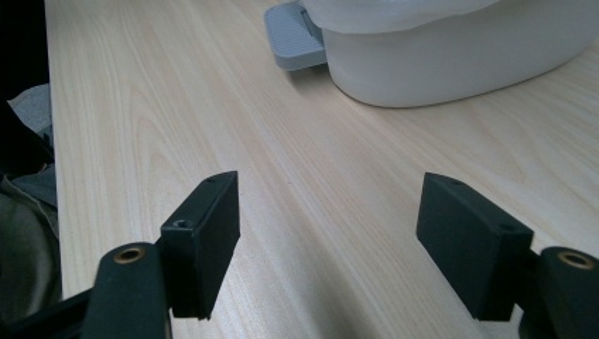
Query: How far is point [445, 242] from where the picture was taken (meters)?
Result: It's roughly 0.086 meters from the lens.
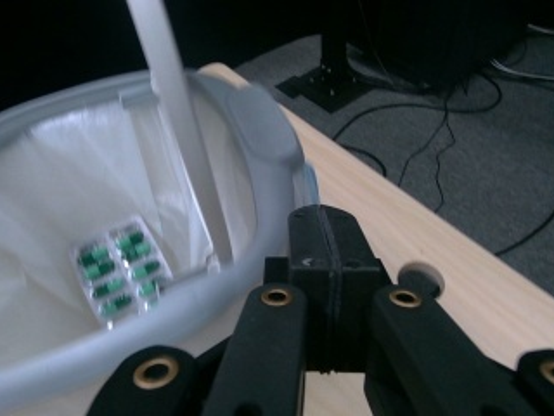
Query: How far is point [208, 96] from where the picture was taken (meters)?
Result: It's roughly 0.226 meters from the lens.
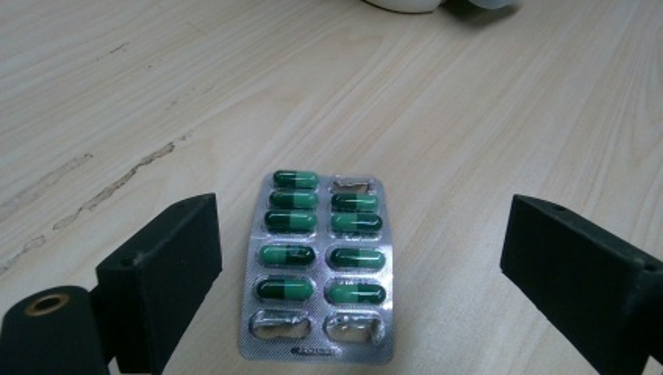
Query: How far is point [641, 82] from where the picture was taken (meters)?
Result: It's roughly 0.224 meters from the lens.
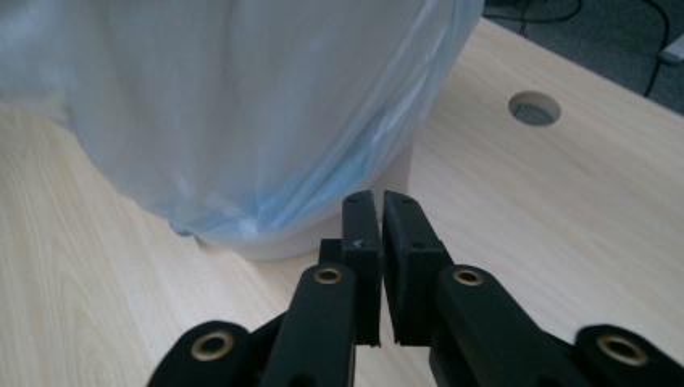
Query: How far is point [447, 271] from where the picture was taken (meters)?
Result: It's roughly 0.071 meters from the lens.
